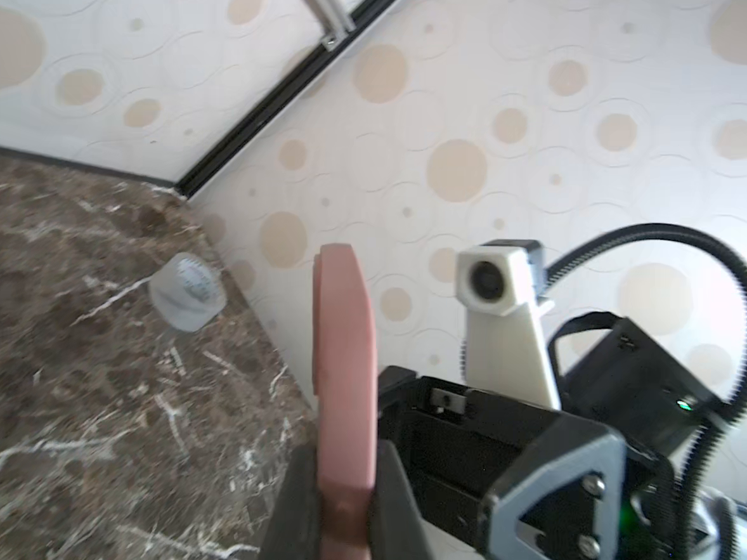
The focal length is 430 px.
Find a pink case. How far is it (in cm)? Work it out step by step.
Location: (343, 323)
Endpoints: (319, 423), (376, 423)
Apparent size = 376 − 319 = 57 px
Real size ≈ 1.0 cm
Depth = focal length × real size / apparent size = 430 × 1.0 / 57 = 7.5 cm
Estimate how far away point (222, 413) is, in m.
0.549
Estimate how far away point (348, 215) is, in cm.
80.9
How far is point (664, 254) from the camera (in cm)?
66.1
